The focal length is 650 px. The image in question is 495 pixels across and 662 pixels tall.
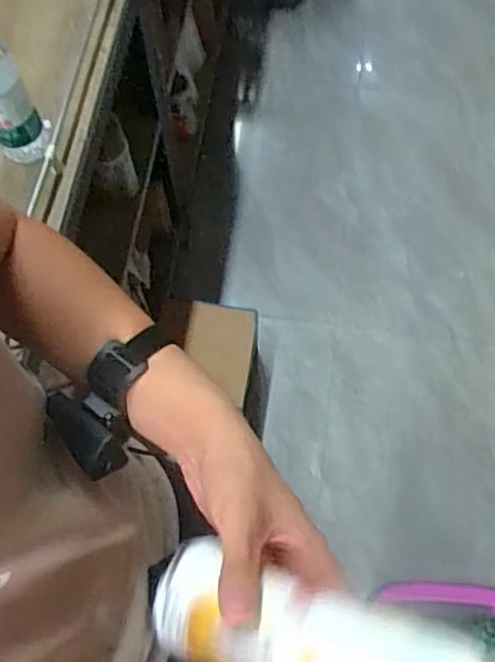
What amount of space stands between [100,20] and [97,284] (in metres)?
0.626

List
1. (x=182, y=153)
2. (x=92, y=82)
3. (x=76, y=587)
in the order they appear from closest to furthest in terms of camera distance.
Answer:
(x=76, y=587), (x=92, y=82), (x=182, y=153)

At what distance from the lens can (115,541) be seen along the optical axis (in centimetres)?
46.7

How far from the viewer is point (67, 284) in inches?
18.77

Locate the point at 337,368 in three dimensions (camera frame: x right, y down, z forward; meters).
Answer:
(0.233, 0.098, 1.674)

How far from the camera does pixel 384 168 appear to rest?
1859mm

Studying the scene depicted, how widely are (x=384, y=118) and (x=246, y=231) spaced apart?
0.561 meters

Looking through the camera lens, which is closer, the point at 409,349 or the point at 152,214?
the point at 152,214

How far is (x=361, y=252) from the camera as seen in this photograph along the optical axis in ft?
5.820

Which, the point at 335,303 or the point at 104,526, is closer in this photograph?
the point at 104,526

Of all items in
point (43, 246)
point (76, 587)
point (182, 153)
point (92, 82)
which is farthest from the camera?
point (182, 153)

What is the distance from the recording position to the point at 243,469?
387 mm

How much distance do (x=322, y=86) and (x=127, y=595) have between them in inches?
72.47

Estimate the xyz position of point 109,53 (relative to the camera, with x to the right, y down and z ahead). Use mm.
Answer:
(-198, -397, 937)

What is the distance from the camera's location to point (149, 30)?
4.024 feet

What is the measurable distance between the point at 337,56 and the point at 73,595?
1977mm

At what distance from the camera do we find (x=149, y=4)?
1188 millimetres

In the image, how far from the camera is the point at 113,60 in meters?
0.961

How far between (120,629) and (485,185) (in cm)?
168.8

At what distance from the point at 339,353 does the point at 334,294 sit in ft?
0.544

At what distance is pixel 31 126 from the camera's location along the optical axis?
0.802 metres

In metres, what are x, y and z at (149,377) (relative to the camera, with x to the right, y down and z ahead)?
(-0.067, 0.031, 0.443)

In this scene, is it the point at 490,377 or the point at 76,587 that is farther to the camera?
the point at 490,377
